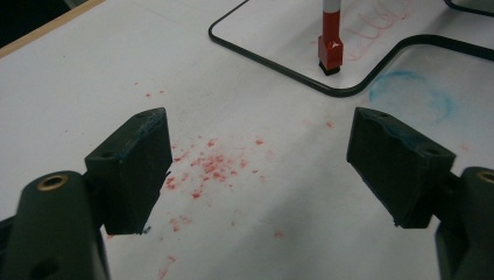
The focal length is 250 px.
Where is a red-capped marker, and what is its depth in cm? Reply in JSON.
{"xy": [330, 51], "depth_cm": 16.6}
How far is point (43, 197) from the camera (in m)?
0.066
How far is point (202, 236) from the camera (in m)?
0.134
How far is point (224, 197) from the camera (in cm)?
14.5
